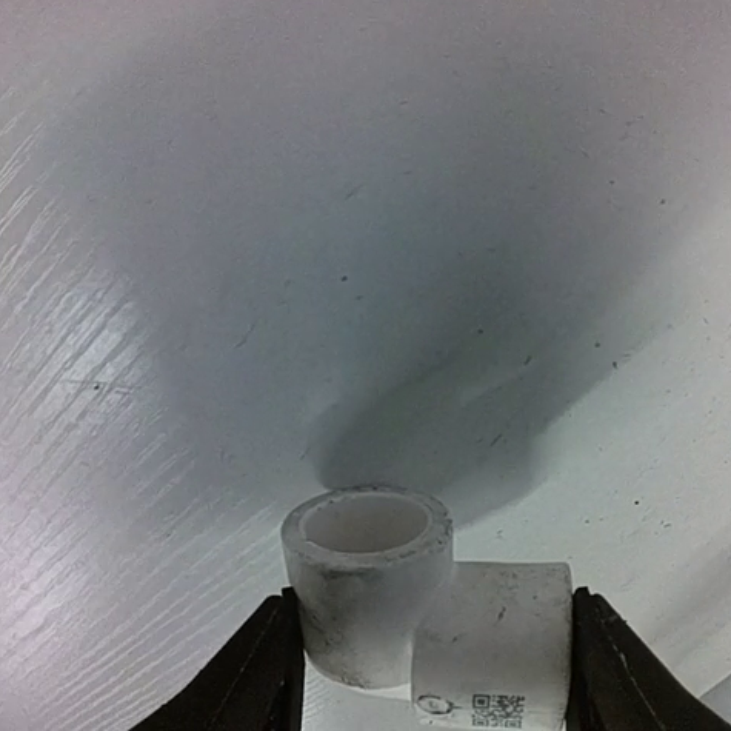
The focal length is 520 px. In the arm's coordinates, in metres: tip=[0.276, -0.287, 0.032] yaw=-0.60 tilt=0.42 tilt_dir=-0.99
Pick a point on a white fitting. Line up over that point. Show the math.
White fitting: at (396, 614)
Where the gripper would land: (441, 617)
Offset right in the image ~ -0.010 m
Offset up in the image ~ 0.016 m
Image right, in the arm's axes = (cos(yaw), sin(yaw)) = (cos(-0.60), sin(-0.60)) = (0.825, -0.565)
Image up, in the arm's axes = (-sin(yaw), cos(yaw)) = (0.565, 0.825)
Move = offset right * image right + offset up * image up = -0.010 * (0.825, -0.565) + 0.016 * (0.565, 0.825) = (0.001, 0.019) m
Target = tip + move = (0.276, -0.287) + (0.001, 0.019) = (0.277, -0.268) m
Distance to move = sqrt(0.001**2 + 0.019**2) = 0.019 m
Lined up to begin with (within 0.02 m)? 0.019 < 0.02, so yes
